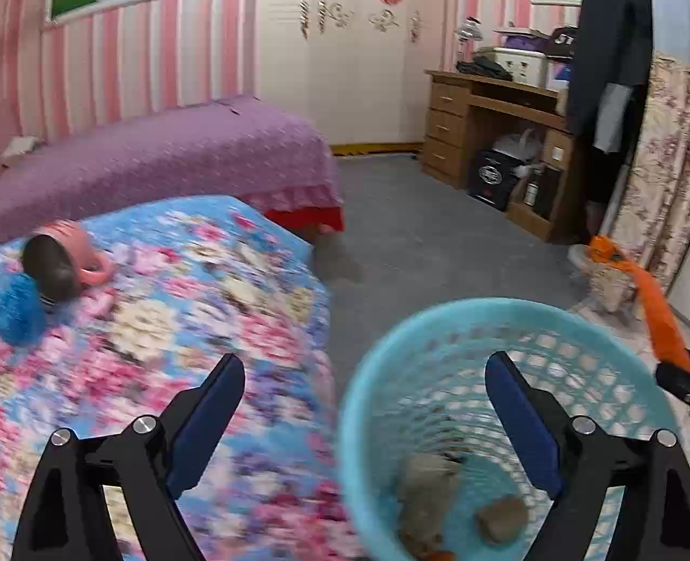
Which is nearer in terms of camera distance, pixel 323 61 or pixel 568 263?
pixel 568 263

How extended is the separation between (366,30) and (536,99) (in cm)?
141.4

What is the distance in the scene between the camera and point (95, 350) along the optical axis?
0.20 metres

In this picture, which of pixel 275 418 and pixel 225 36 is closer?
pixel 275 418

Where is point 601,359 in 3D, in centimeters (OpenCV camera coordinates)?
(22.1, 7.1, 21.9)

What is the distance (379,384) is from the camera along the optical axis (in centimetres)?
20.4

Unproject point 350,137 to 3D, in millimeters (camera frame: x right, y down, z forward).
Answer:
(33, -1117, 2439)

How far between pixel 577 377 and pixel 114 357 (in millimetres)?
387

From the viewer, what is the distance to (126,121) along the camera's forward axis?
5.586 ft

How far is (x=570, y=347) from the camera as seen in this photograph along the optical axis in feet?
0.79

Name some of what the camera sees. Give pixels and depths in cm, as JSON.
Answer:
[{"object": "blue basket", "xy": [395, 335], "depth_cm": 22.4}]

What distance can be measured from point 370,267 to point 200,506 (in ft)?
3.71

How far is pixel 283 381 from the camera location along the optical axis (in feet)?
0.67

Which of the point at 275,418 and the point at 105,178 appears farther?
the point at 105,178

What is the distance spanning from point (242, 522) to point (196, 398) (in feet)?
0.31

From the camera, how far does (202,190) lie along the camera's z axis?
89.7cm

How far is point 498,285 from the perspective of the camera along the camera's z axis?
1143mm

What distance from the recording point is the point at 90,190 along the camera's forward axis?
2.415ft
